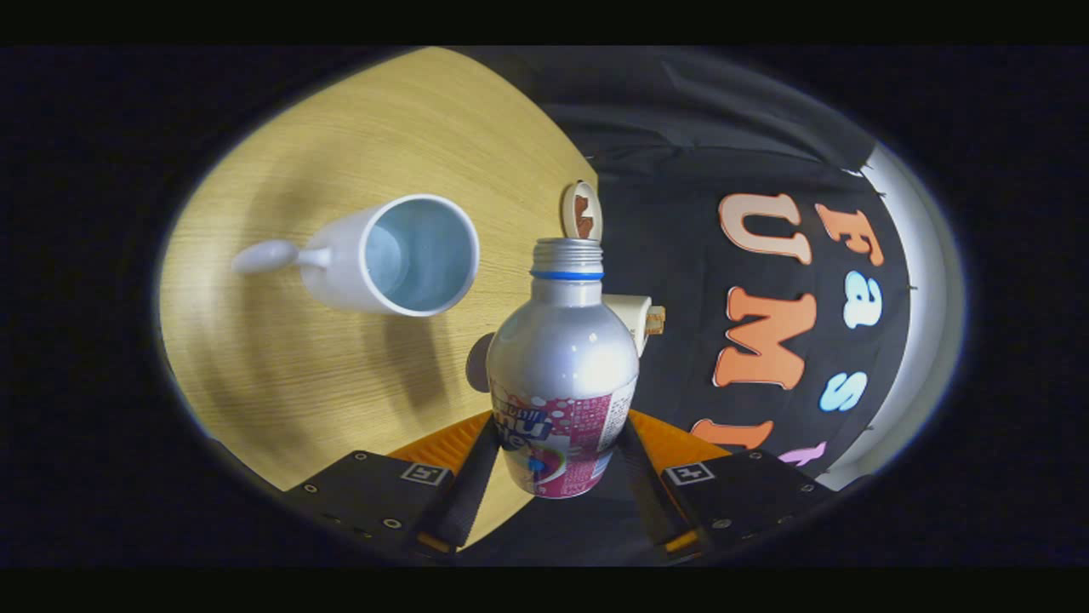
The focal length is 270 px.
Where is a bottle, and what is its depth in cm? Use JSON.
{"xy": [561, 350], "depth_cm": 9.7}
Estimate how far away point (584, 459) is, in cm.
11.2
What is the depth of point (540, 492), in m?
0.121
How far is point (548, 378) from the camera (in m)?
0.095
